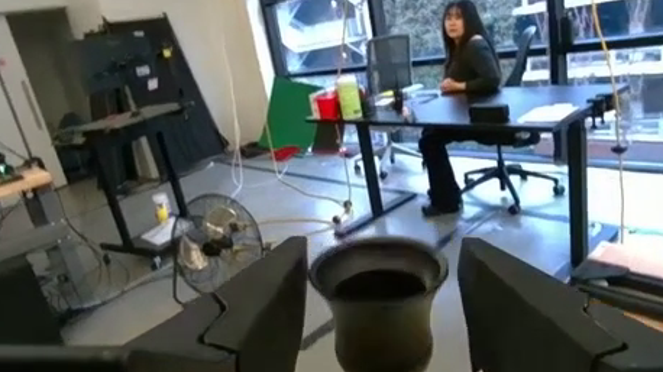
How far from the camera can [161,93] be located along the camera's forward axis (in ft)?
11.132

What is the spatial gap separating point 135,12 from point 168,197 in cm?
186.7

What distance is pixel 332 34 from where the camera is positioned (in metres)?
4.703

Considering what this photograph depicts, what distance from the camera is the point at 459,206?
3.152 m

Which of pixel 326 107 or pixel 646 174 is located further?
pixel 646 174

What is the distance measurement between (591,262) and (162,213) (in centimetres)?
322.1

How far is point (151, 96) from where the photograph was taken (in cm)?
334.1

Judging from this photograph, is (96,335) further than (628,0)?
No

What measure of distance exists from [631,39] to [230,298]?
366.1 cm

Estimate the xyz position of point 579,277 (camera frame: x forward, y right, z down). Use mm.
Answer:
(682, 365, 134)

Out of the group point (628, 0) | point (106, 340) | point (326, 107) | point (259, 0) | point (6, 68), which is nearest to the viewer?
point (106, 340)

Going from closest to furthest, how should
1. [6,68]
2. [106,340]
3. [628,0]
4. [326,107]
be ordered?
1. [106,340]
2. [326,107]
3. [628,0]
4. [6,68]

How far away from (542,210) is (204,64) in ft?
11.679

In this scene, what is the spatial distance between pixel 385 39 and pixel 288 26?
1.481 meters

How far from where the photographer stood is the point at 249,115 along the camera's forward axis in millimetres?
5213

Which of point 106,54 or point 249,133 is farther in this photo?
point 249,133

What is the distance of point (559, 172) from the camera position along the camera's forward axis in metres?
3.249

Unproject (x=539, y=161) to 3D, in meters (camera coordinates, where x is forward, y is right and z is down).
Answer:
(3.397, 1.522, -0.181)

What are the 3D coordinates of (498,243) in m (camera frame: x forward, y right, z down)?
(2.605, 0.933, 0.322)

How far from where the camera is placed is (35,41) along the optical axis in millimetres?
4380

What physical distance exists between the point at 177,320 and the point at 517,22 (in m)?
3.869

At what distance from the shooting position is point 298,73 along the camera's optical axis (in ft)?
16.950

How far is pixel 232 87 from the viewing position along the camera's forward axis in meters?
5.038
